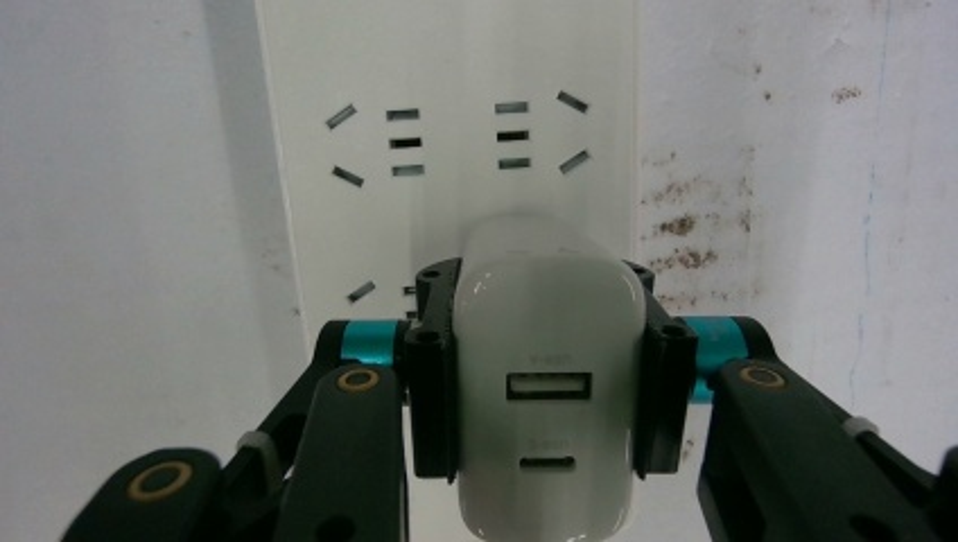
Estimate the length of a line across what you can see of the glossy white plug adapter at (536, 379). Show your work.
Actual span: about 2.9 cm
Opposite edges: (459, 379), (636, 379)
Apparent span = 636 - 459 = 177 px
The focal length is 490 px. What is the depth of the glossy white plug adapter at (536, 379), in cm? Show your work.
Depth = focal length * actual span / apparent span = 490 * 2.9 / 177 = 8.0 cm
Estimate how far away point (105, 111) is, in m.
0.137
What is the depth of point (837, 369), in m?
0.161
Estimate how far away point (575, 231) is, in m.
0.115
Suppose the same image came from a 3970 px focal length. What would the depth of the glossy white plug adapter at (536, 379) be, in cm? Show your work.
Depth = focal length * actual span / apparent span = 3970 * 2.9 / 177 = 65.0 cm
